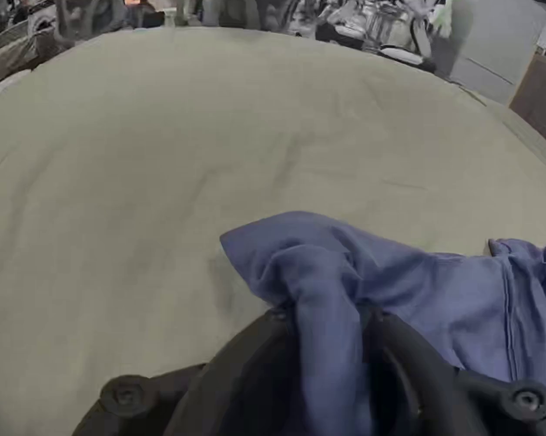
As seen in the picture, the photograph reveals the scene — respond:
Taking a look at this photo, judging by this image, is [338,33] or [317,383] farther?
[338,33]

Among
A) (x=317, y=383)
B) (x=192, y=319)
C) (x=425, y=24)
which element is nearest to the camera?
(x=317, y=383)

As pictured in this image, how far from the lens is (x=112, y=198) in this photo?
0.166 metres

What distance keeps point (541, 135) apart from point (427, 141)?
888 mm

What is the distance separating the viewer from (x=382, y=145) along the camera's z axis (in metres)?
0.252

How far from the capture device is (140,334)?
111mm

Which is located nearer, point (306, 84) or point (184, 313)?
point (184, 313)

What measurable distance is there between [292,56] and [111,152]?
454 mm

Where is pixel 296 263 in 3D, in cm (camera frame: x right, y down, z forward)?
(1.0, 2.1, 11.3)

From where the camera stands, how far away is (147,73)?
0.345 metres

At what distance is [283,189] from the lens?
0.614 feet

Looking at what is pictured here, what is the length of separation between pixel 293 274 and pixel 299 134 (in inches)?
6.81

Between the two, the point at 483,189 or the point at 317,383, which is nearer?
the point at 317,383

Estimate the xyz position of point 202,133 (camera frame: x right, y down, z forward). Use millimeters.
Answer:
(-71, -80, 229)

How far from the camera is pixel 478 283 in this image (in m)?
0.113

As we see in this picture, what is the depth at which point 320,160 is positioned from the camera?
0.217 m

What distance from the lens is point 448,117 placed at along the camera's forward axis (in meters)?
0.371

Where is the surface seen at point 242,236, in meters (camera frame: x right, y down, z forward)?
(-0.017, 0.010, 0.133)

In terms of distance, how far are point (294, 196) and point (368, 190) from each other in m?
0.066

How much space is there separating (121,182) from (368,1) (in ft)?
12.105

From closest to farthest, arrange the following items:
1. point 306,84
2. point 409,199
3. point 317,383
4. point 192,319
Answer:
point 317,383
point 192,319
point 409,199
point 306,84

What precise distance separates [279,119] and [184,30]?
724mm

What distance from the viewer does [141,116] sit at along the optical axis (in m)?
0.245
